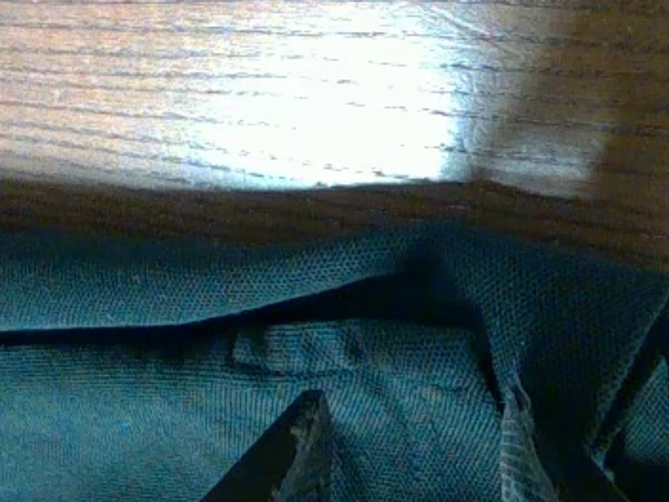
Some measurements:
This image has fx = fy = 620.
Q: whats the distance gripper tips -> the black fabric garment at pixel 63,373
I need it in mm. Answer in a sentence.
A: It's 82 mm.
